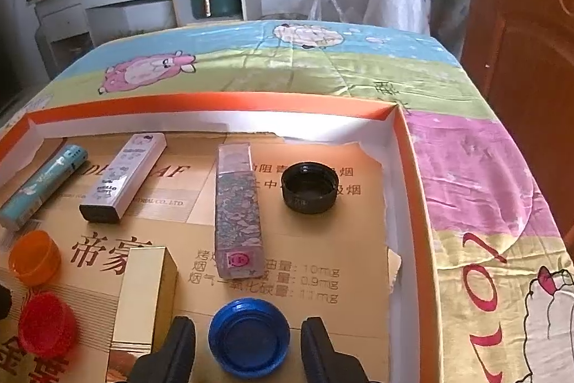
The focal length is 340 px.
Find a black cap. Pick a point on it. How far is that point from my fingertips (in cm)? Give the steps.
Where the fingertips would meet: pixel (253, 332), depth ≈ 12.9 cm
Black cap: pixel (310, 185), depth ≈ 17.8 cm
Ahead = object depth − fingertip depth = 17.8 − 12.9 = 4.9 cm
Right of the fingertips ≈ 3.1 cm
Down from the fingertips ≈ -6.5 cm
Total distance = √(ahead² + right² + down²) = √(4.9² + 3.1² + (-6.5)²) = 8.7 cm
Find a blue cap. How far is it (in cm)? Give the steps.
Location: (249, 334)
Edges: (208, 338), (289, 338)
Apparent size = 289 − 208 = 81 px
Physical size ≈ 3.0 cm
Distance = focal length × physical size ÷ apparent size = 340 × 3.0 ÷ 81 = 12.6 cm
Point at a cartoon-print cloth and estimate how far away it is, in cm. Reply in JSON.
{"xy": [518, 341], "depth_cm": 11.8}
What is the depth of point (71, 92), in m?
0.34
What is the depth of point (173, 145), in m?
0.23
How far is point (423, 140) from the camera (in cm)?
21.5
